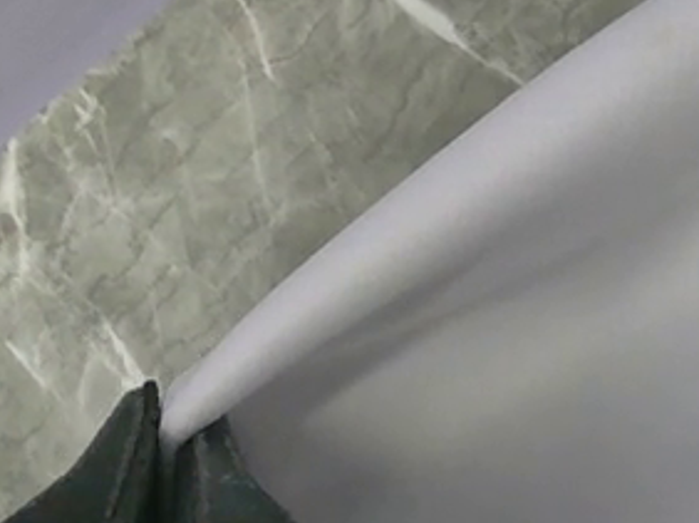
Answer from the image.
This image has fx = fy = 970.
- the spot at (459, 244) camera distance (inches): 7
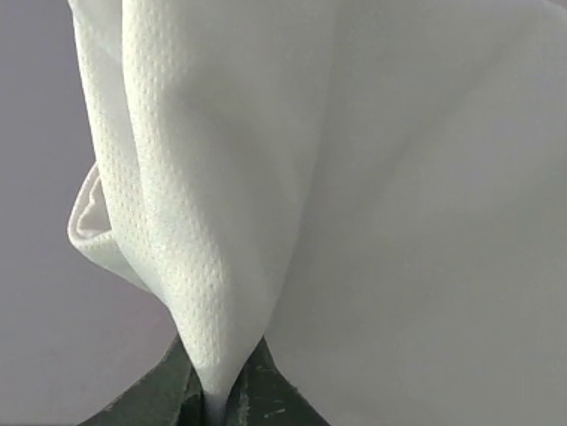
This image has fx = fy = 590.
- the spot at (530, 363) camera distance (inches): 7
